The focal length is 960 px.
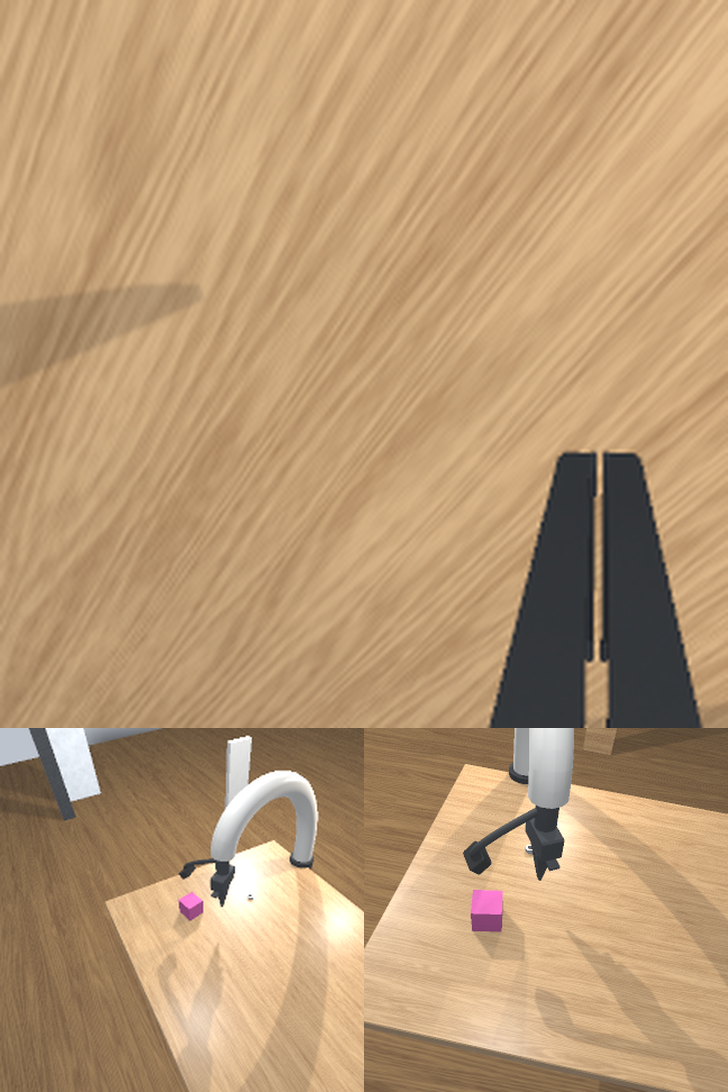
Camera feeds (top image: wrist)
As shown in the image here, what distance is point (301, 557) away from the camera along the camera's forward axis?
305 mm

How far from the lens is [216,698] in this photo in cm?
38.0

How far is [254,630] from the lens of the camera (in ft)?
1.116

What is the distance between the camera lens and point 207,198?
0.690 feet

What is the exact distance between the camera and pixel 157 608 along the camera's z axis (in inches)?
13.24

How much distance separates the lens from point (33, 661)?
1.219ft
